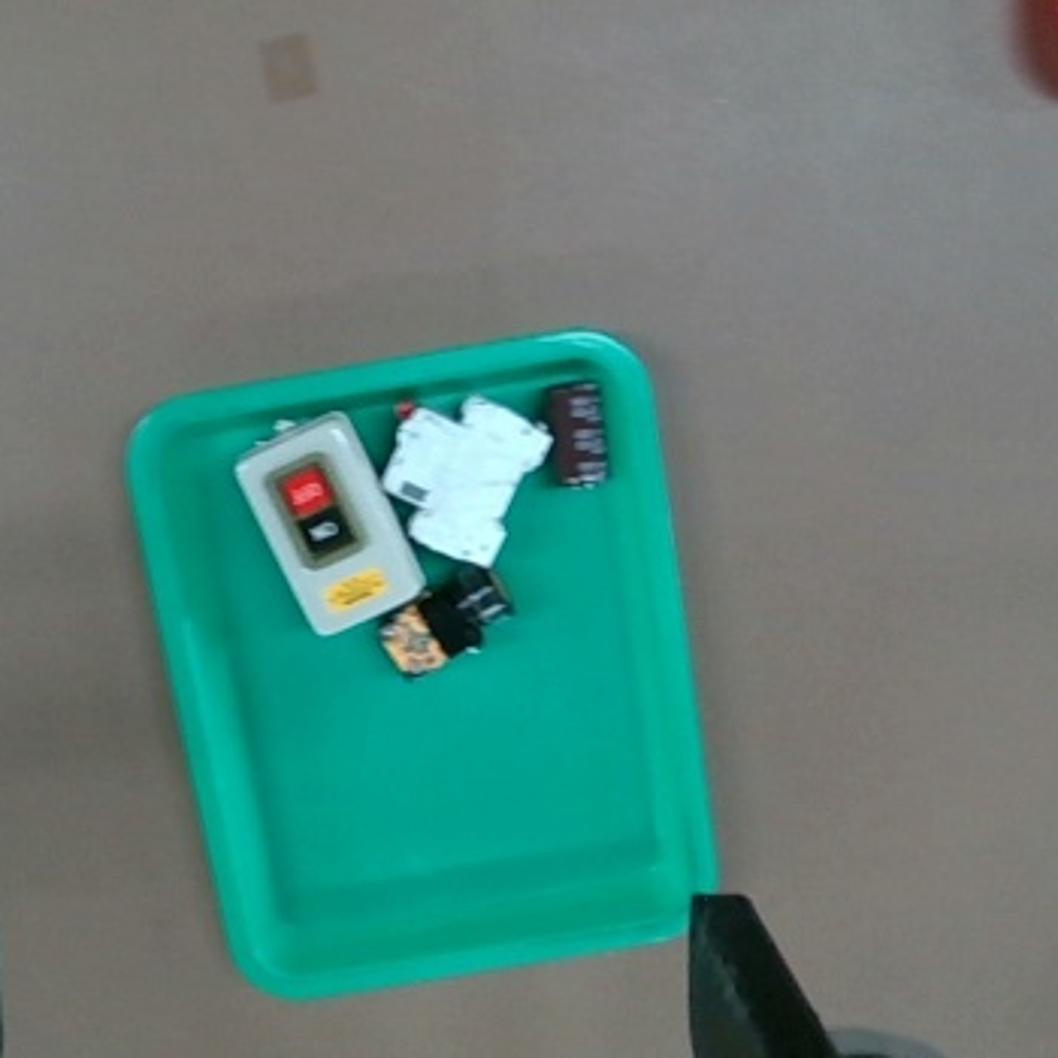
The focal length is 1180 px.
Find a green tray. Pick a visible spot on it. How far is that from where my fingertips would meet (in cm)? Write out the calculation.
Where the fingertips would meet: at (350, 921), depth ~ 16.4 cm
Green tray: at (497, 811), depth ~ 64.3 cm
Forward = object depth - fingertip depth = 64.3 - 16.4 = 47.9 cm
Right of the fingertips ~ 5.1 cm
Down from the fingertips ~ 12.1 cm
Straight-line distance = sqrt(forward**2 + right**2 + down**2) = sqrt(47.9**2 + 5.1**2 + 12.1**2) = 49.7 cm
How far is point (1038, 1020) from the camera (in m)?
0.673
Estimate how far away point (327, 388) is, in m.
0.589
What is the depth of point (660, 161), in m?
0.590
